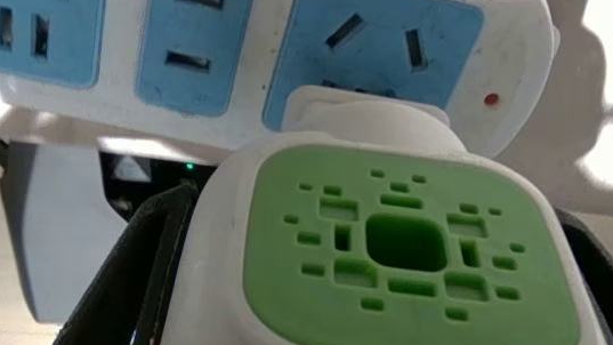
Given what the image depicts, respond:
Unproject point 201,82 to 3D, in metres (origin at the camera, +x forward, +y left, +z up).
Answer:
(0.137, 0.019, 0.016)

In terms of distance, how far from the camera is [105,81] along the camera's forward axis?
0.451 ft

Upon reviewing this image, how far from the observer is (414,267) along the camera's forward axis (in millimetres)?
87

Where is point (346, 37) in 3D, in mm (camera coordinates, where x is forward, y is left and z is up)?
(132, -7, 23)

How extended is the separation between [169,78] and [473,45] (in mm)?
55

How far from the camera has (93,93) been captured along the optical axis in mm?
139

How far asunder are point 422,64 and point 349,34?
0.56 inches

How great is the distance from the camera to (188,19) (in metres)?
0.131

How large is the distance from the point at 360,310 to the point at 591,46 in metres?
0.093

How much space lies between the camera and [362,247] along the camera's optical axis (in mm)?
80

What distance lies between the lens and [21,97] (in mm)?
141

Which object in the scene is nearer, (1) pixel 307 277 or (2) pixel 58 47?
(1) pixel 307 277

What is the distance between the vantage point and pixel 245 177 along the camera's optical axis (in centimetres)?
8.7

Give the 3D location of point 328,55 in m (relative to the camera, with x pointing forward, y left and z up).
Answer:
(0.133, -0.004, 0.021)

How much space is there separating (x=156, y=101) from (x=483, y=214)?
73mm

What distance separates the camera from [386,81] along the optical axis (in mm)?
135

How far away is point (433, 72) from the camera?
0.442 feet

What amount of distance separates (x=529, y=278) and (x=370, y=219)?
0.060 feet

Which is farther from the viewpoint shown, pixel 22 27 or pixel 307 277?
pixel 22 27

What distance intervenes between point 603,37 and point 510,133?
0.024m
